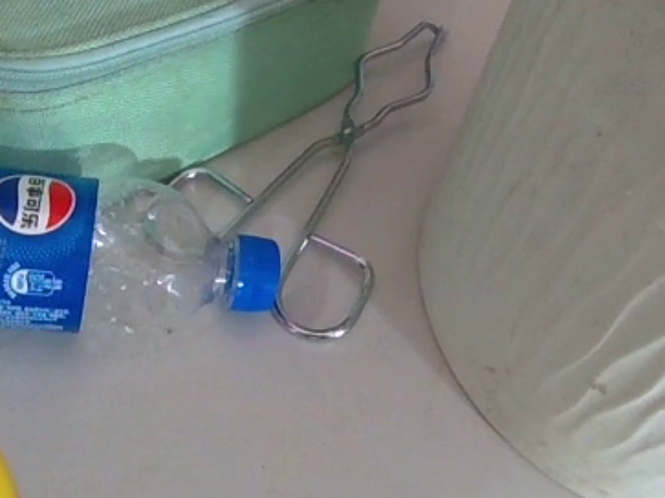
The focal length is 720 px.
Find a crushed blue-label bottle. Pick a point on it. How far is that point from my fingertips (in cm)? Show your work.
Where the fingertips would meet: pixel (373, 483), depth ~ 9.4 cm
Crushed blue-label bottle: pixel (21, 262), depth ~ 23.2 cm
Ahead = object depth - fingertip depth = 23.2 - 9.4 = 13.8 cm
Right of the fingertips ~ -11.2 cm
Down from the fingertips ~ -1.9 cm
Distance = sqrt(ahead**2 + right**2 + down**2) = sqrt(13.8**2 + (-11.2)**2 + (-1.9)**2) = 17.9 cm
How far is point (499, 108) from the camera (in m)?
0.248
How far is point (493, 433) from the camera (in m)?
0.295
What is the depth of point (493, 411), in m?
0.288
